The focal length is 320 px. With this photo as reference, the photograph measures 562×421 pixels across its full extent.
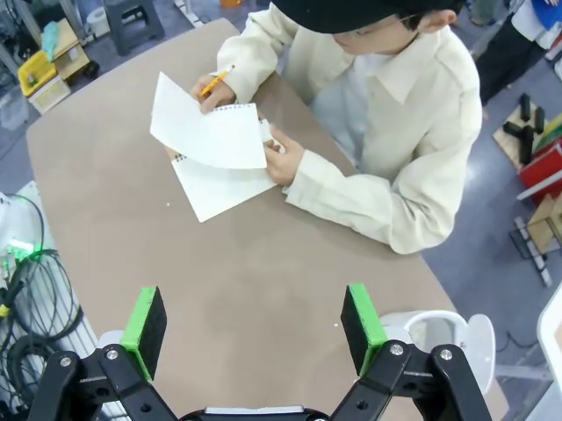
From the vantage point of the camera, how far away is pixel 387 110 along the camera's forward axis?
493 millimetres

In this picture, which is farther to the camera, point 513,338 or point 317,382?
point 513,338

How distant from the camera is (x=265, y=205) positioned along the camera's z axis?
57.6 centimetres

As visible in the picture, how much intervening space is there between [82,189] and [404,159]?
2.067 ft

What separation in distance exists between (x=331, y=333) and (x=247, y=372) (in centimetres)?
15.9

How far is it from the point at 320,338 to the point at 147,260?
13.21 inches

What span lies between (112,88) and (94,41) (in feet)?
5.782

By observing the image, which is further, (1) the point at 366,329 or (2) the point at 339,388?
(2) the point at 339,388

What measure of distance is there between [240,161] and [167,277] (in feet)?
0.779

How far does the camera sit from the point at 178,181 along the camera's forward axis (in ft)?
1.894

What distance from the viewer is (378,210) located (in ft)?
1.697

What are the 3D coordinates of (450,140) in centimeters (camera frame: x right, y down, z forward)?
(27.1, -12.3, 45.2)

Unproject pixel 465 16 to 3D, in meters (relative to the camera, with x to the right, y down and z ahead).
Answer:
(1.635, -1.796, 2.085)

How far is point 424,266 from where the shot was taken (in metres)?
0.570

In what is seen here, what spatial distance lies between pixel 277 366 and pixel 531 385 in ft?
6.217

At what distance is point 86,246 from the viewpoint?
0.527 metres

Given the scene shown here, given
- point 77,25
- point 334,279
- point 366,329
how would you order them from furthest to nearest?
point 77,25
point 334,279
point 366,329

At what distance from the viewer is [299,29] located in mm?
572

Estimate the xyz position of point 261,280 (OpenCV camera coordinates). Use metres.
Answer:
(-0.036, 0.108, 0.539)

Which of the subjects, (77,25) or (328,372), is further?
(77,25)

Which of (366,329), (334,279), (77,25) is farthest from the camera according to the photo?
(77,25)

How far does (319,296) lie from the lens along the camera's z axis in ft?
1.764

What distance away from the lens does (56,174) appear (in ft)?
1.841
